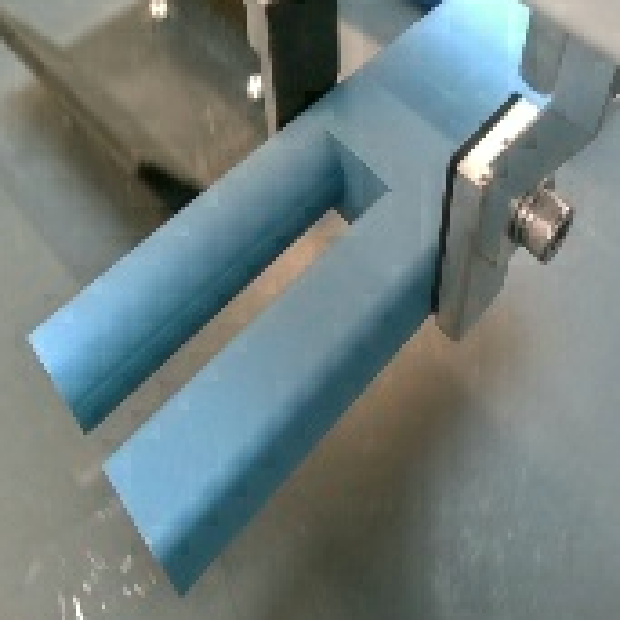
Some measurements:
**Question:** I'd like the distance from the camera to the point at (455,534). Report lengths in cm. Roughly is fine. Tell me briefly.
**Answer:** Its depth is about 17 cm.

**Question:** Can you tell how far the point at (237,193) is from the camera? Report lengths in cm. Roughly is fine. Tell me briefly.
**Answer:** Estimated at 14 cm.

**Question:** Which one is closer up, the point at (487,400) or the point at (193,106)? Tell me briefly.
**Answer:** The nearer one is the point at (487,400).

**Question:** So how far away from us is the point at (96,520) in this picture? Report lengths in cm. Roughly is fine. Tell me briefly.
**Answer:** Roughly 18 cm.

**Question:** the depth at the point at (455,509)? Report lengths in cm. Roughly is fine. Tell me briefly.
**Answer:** It's roughly 18 cm from the lens.

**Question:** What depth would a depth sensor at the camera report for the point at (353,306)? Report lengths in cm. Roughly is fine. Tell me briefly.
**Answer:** Around 12 cm.

